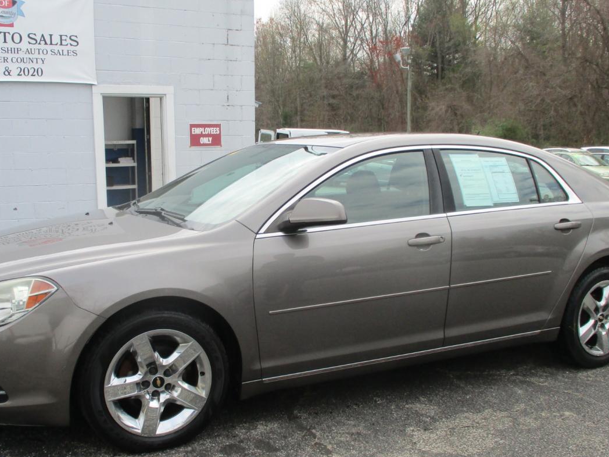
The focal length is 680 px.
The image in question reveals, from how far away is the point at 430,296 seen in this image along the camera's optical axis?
379cm

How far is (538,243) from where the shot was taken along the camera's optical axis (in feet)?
13.7

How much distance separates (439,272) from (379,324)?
0.46m

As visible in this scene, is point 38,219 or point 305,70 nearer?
point 38,219

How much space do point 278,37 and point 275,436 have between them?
48.1 metres

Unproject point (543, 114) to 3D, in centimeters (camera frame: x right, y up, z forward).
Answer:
(1239, 589, 3608)

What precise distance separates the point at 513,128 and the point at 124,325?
35.6 metres

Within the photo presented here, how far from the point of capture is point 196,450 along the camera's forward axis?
3209 millimetres

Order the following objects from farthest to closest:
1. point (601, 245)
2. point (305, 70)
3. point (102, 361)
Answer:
1. point (305, 70)
2. point (601, 245)
3. point (102, 361)

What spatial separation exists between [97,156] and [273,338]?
244 inches

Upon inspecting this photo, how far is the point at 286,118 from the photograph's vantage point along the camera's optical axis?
163 feet

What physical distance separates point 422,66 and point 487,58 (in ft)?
28.8

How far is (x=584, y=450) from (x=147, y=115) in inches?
340

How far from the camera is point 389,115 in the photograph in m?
48.8

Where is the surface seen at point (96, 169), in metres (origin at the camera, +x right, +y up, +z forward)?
(-2.74, 0.78, 8.85)

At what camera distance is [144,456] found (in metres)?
3.13

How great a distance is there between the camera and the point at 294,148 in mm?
4147

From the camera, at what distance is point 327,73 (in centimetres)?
4883

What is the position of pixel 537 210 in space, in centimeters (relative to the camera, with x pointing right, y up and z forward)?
(143, 11, 427)

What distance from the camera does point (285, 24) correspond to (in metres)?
49.6

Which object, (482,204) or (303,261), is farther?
(482,204)

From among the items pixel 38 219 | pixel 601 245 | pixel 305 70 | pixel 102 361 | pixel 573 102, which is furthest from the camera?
pixel 305 70

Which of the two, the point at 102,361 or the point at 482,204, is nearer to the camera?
the point at 102,361
